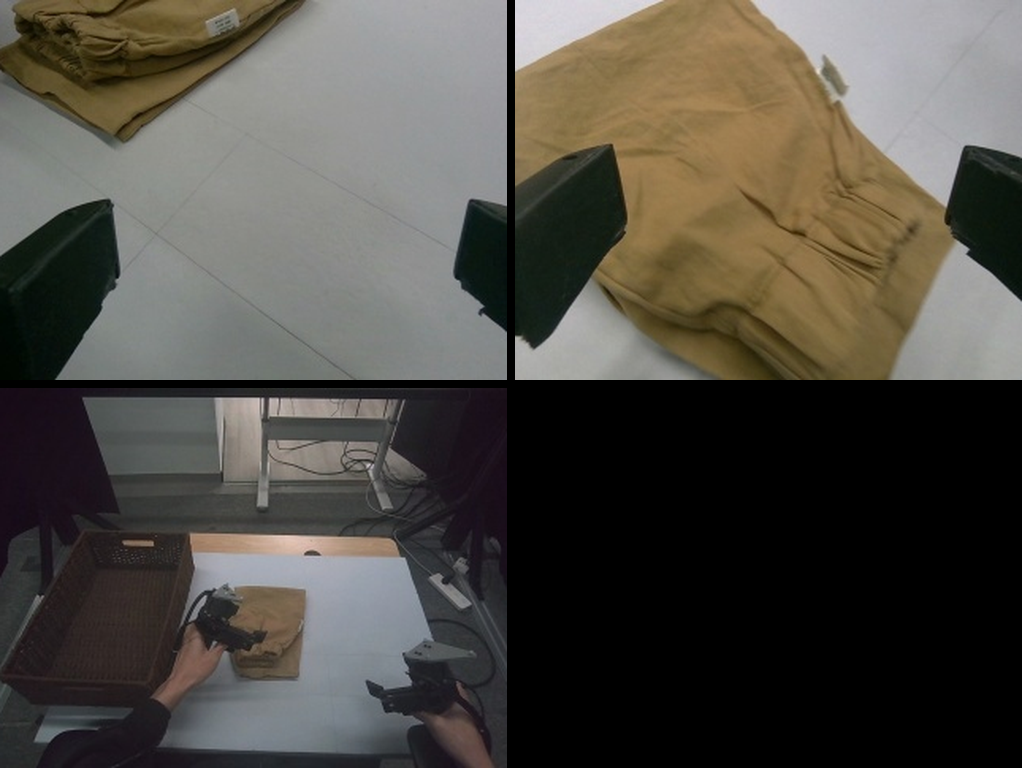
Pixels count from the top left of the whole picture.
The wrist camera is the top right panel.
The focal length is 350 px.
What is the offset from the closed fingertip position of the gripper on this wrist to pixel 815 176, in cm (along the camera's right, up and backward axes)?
(2.1, 0.2, -6.9)

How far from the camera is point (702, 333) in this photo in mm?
145

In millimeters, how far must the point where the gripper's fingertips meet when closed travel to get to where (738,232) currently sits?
45

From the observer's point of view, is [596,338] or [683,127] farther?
[683,127]

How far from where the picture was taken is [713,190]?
155mm

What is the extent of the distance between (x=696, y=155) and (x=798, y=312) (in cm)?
8.8

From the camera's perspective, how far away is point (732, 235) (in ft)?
0.467

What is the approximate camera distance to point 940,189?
0.217 metres

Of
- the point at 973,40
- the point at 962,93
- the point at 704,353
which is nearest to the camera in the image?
the point at 704,353

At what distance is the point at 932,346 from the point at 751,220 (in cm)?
11.1

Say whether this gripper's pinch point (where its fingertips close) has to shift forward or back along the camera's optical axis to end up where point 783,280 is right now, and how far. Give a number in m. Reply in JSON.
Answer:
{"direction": "forward", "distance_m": 0.023}

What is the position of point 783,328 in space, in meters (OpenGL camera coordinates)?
(0.005, -0.049, -0.121)

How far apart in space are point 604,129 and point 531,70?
0.045m

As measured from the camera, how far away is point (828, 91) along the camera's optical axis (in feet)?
0.656

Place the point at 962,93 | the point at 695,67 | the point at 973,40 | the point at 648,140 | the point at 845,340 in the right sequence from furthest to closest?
the point at 973,40, the point at 962,93, the point at 695,67, the point at 648,140, the point at 845,340

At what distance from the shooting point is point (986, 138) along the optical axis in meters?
0.246

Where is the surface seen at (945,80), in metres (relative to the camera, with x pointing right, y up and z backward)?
(0.136, 0.085, -0.267)

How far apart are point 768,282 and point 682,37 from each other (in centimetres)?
15.6

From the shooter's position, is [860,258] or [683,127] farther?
[683,127]

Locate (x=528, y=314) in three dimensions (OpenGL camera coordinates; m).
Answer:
(-0.043, -0.022, -0.060)

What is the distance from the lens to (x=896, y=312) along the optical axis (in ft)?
0.544

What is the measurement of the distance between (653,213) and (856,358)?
10.9 centimetres

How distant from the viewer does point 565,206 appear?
2.66 inches

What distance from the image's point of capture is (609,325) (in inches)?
5.79

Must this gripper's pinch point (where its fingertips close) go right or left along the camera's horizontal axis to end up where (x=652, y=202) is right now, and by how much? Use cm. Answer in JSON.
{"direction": "left", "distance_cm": 5.3}

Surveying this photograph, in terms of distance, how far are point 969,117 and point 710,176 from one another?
201 millimetres
